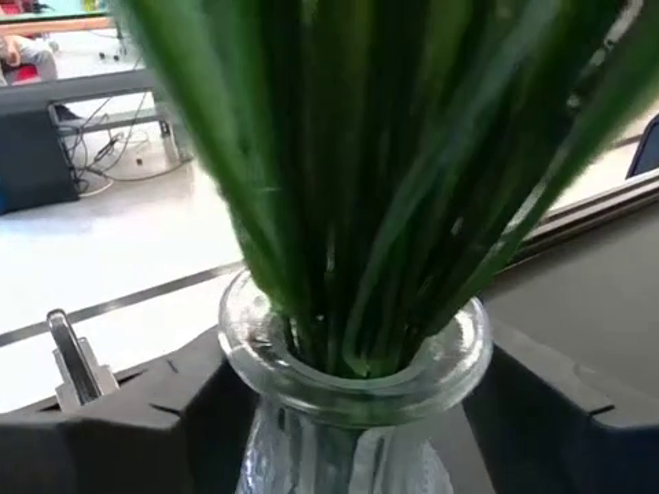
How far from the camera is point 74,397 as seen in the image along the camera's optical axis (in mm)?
200

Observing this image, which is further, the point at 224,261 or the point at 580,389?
the point at 224,261

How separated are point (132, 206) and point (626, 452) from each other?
2592 millimetres

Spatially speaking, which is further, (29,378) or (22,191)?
(22,191)

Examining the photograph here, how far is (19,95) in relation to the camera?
7.677 ft

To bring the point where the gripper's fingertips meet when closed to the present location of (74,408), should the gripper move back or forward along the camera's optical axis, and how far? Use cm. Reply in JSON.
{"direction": "forward", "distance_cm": 8.8}

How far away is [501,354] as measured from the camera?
79 millimetres

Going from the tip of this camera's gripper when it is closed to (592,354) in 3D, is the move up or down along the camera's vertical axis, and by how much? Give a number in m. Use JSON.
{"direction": "down", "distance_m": 0.041}

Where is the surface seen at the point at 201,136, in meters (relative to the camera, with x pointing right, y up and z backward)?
(-0.015, 0.013, -0.053)

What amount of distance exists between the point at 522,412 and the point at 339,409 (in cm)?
3.1

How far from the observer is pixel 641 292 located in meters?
0.297

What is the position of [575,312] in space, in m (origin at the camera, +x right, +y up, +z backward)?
(0.156, -0.041, -0.283)

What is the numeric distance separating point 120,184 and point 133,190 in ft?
0.444

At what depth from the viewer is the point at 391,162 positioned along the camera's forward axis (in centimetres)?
5.7

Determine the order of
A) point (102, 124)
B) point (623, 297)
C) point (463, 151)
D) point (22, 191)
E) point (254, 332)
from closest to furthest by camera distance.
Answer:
1. point (463, 151)
2. point (254, 332)
3. point (623, 297)
4. point (22, 191)
5. point (102, 124)

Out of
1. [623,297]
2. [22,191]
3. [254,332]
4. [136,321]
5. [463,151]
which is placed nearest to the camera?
[463,151]

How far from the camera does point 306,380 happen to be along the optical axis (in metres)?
0.071

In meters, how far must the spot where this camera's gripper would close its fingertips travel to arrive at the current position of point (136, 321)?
1.652

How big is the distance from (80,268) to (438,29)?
2149mm

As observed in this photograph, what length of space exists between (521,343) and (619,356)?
8.55 inches

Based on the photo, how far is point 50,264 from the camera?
1.925 m

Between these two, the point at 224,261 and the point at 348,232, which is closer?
the point at 348,232

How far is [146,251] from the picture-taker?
1.984 meters

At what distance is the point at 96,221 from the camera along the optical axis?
2.246m

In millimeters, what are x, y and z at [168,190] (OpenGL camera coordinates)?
(-929, 328, -2546)

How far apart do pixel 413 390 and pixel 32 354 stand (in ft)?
5.765

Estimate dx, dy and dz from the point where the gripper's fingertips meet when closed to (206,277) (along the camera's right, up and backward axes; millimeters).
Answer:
(-506, -105, -1683)
